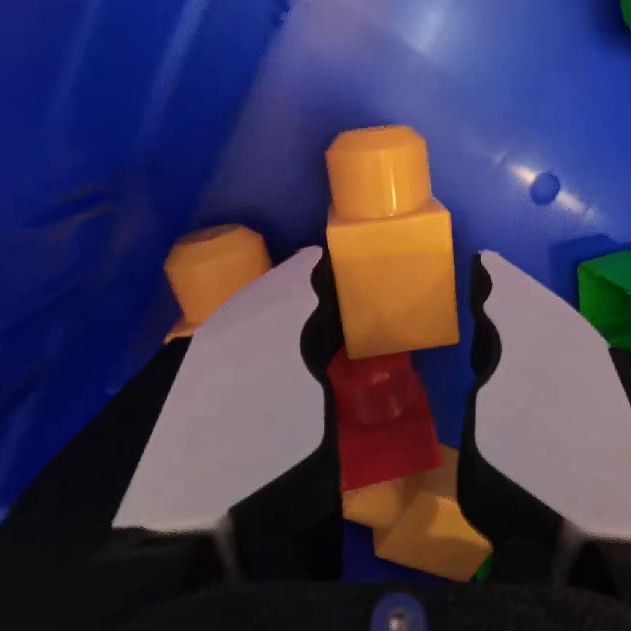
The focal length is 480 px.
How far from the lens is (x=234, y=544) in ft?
0.224

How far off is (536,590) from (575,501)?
0.65 inches

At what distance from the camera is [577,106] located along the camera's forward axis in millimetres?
131

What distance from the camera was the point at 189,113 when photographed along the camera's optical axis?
111 mm

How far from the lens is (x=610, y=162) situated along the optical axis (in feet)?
0.449

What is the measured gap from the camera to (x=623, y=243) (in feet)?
0.484

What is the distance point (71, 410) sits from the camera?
0.502 feet

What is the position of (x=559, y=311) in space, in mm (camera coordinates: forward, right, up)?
(94, 52, 1)

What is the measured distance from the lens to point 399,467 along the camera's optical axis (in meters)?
0.143

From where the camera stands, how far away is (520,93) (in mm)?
131

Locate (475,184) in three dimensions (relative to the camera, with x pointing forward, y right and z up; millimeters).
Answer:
(143, 51, 41)

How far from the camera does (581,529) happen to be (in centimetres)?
5.8

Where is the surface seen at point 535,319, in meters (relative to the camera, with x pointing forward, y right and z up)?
(0.093, 0.046, -0.001)

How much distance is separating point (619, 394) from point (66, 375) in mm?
126
